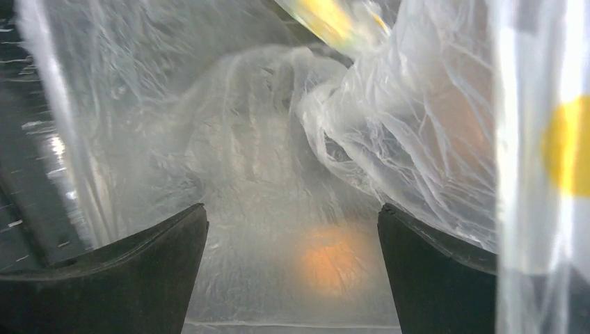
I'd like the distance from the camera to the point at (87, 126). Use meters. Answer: 0.240 meters
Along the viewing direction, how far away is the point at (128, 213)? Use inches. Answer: 10.0 inches
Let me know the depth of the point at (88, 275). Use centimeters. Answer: 6.4 centimeters
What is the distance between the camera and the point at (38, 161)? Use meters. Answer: 0.229 meters
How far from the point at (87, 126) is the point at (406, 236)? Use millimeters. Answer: 252 millimeters
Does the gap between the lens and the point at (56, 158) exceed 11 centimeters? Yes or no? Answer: Yes
